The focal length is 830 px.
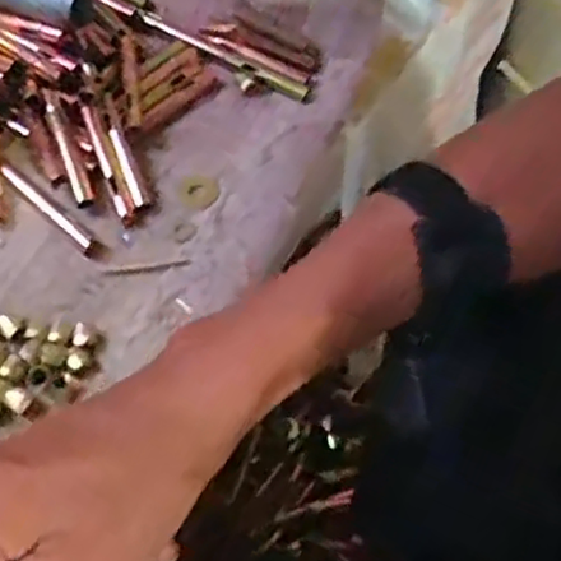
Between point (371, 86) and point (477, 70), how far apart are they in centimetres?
37.0

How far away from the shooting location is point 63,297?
0.462 metres

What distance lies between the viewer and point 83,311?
45.9 cm

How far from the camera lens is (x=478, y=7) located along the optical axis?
71.5cm

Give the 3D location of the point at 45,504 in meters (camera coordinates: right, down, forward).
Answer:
(-0.080, 0.075, 0.284)

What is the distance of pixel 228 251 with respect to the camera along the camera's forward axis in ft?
1.585

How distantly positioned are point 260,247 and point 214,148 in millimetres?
80

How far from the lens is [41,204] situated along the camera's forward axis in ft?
1.601

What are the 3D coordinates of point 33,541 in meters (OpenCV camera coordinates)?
(-0.083, 0.087, 0.282)

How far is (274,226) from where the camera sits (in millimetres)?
496

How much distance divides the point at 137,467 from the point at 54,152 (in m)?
0.273

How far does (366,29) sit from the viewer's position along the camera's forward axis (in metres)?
0.575

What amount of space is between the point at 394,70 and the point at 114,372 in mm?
390

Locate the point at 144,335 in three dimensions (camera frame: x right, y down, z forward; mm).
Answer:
(-74, 29, 450)

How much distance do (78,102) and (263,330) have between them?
0.263 meters

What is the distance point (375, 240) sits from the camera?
13.00 inches

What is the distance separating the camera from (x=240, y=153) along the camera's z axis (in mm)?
526
